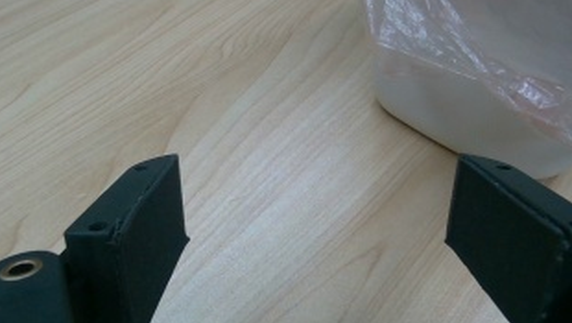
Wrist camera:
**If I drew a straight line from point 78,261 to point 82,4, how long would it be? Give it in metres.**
It comes to 0.304 metres.

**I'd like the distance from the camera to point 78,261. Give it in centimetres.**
Point 78,261 sits about 7.0 centimetres away.

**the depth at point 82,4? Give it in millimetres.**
That's 312 millimetres.

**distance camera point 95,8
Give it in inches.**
12.1 inches from the camera.

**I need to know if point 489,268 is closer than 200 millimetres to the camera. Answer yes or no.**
Yes

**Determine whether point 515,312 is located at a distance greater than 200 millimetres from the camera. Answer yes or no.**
No

